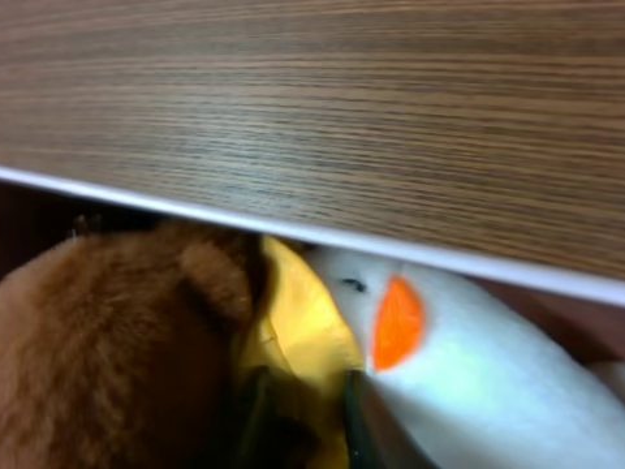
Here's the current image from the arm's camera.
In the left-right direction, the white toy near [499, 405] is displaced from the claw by 3 cm right.
